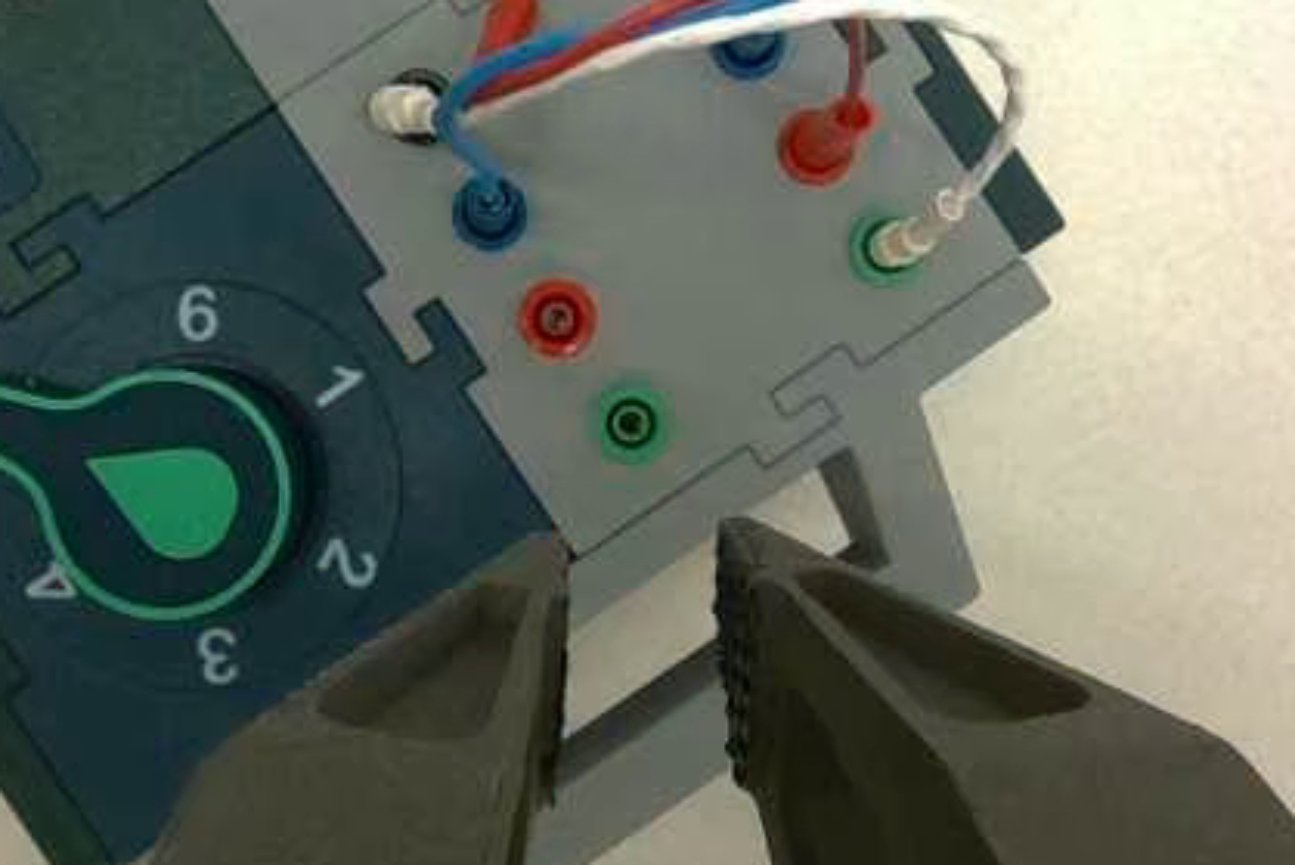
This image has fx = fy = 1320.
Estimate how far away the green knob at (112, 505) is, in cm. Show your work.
Actual span ≈ 3.7 cm
Edge pixels: (109, 387), (116, 610)
Span in pixels = √((116 − 109)² + (610 − 387)²) = 223 px
Depth = focal length × actual span ÷ span in pixels = 1320 × 3.7 ÷ 223 = 21.9 cm
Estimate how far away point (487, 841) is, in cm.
7.4
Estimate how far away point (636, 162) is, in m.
0.240
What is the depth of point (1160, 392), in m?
0.327
